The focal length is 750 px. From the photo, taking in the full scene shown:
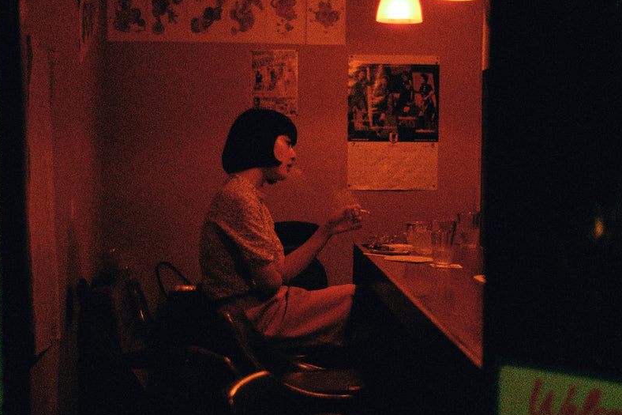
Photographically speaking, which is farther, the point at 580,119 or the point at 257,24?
the point at 257,24

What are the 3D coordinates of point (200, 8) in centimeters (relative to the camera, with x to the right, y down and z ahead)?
(-66, -118, 454)

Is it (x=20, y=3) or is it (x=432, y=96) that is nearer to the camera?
(x=20, y=3)

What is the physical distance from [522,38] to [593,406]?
0.56m

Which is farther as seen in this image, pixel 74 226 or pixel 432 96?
pixel 432 96

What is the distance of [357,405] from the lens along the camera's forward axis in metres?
2.29

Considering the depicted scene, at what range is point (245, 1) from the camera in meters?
4.56

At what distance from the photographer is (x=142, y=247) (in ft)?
14.9

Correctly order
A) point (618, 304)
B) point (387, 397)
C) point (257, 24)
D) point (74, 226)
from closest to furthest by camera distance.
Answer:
point (618, 304) < point (387, 397) < point (74, 226) < point (257, 24)

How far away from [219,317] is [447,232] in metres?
2.00

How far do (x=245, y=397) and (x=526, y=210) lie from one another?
76 centimetres

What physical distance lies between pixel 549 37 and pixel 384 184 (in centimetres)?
359

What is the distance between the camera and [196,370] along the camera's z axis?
5.42 ft

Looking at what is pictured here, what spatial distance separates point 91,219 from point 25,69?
220 centimetres

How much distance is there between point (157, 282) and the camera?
4.55 meters

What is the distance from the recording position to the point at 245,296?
3001mm

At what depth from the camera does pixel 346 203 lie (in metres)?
4.67

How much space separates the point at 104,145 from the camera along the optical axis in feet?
14.6

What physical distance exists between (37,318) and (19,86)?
2.38ft

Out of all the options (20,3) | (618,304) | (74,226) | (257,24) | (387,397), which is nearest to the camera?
(618,304)

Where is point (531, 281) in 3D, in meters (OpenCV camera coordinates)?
(0.34, 0.12, 1.18)

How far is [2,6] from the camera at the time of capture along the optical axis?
4.97 feet

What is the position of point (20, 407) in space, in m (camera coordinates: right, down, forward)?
(-0.62, 0.43, 1.54)
